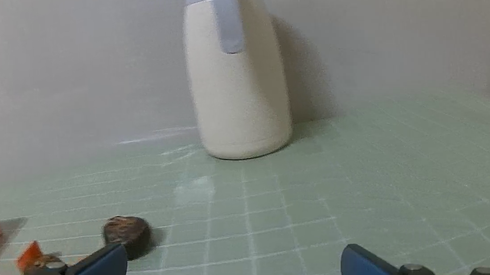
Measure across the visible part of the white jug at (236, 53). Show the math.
Actual size: about 12.1 cm
Endpoints: (187, 62), (278, 46)
Size in pixels = sqrt((278 - 187)^2 + (62 - 46)^2) = 92 px
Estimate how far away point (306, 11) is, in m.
0.49
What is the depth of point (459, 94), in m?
0.53
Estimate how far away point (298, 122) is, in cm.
55.9
